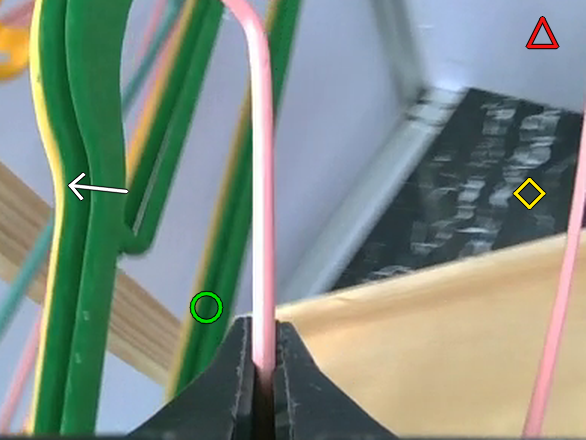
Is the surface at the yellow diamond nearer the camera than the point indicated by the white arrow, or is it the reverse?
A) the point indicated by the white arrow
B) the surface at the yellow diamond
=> A)
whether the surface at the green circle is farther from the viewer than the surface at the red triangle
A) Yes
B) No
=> B)
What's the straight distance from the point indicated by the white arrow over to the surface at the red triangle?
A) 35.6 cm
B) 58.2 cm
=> B)
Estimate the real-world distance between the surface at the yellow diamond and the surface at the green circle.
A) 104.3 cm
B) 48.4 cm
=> B)
